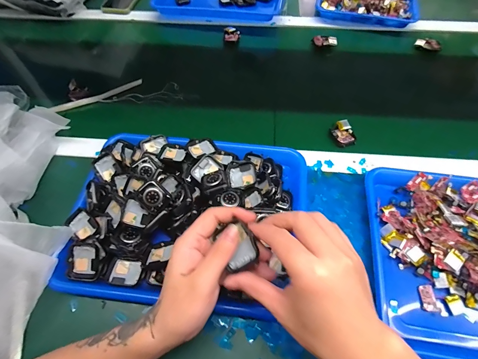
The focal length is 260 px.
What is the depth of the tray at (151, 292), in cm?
36.7
